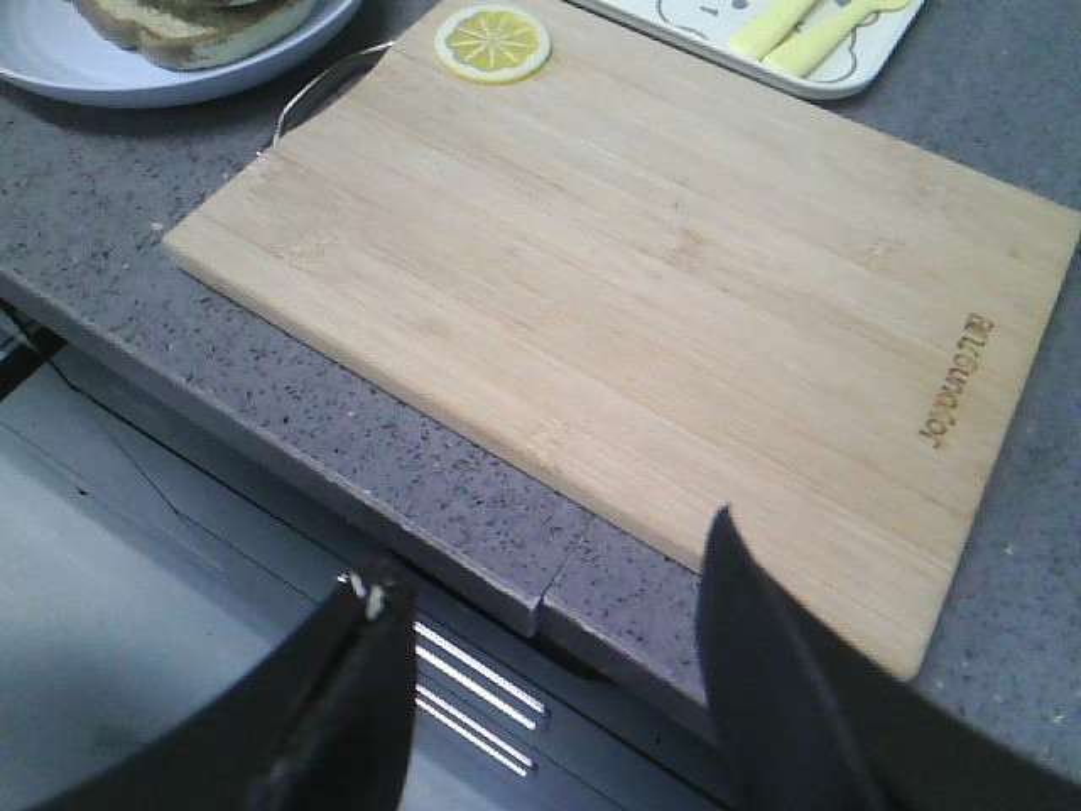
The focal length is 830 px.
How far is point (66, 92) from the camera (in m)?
0.39
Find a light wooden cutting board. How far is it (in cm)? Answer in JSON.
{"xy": [684, 291], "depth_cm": 34.6}
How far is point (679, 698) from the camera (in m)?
0.28
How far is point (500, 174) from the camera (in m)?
0.38
